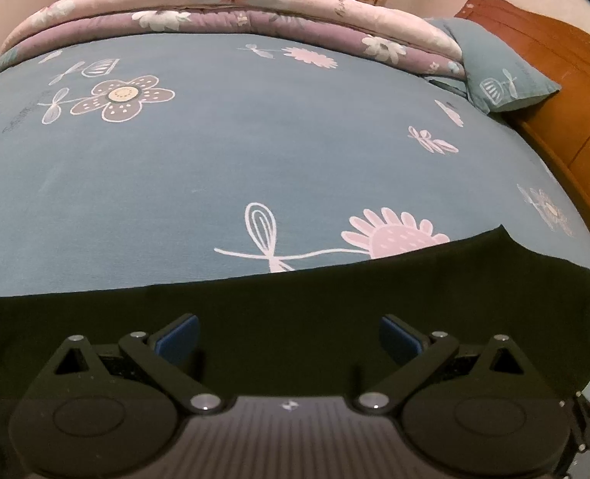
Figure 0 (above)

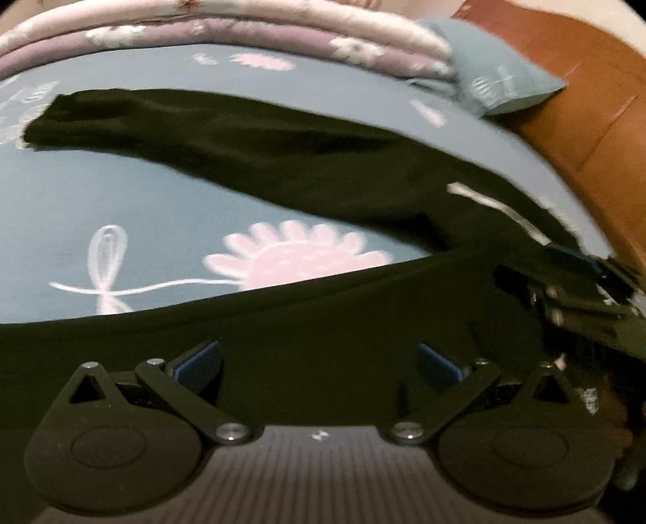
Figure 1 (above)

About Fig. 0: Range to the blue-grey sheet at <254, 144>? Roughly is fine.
33 cm.
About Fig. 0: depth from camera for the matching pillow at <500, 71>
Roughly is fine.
71 cm.
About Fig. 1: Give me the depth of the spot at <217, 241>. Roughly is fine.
21 cm.
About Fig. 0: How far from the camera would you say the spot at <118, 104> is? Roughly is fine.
33 cm.
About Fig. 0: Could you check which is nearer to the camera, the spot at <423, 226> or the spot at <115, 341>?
The spot at <115, 341>.
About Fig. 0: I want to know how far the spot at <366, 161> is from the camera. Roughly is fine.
36 cm.
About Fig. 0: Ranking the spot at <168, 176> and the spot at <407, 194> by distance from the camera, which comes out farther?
The spot at <407, 194>.
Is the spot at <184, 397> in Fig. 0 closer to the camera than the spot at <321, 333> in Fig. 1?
Yes.
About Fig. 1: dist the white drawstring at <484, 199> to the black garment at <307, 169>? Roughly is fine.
24 cm.
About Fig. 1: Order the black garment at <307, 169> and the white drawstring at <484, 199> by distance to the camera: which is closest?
The black garment.
